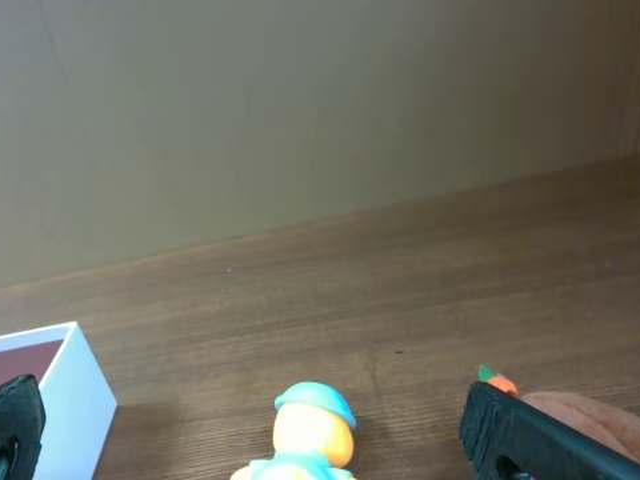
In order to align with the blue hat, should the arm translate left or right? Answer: Right
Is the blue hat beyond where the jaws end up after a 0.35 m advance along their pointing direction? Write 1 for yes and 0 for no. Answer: 0
